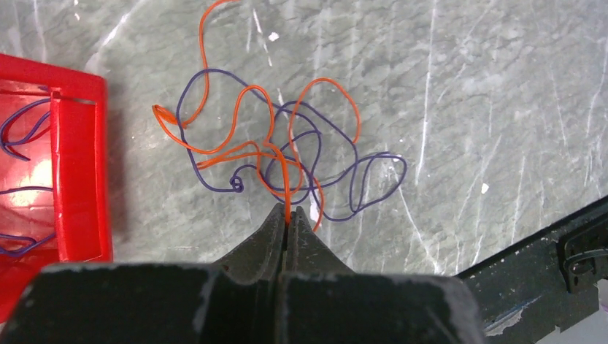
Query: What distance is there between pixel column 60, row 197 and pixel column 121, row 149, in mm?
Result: Approximately 54 mm.
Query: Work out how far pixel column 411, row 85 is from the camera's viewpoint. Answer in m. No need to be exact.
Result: The camera is 0.27 m from pixel column 411, row 85.
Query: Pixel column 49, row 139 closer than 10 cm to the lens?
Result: No.
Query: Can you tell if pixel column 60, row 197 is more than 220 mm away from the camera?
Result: No.
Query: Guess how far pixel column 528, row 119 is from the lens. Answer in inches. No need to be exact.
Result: Maybe 13 in.
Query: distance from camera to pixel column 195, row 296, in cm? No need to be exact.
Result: Its depth is about 3 cm.
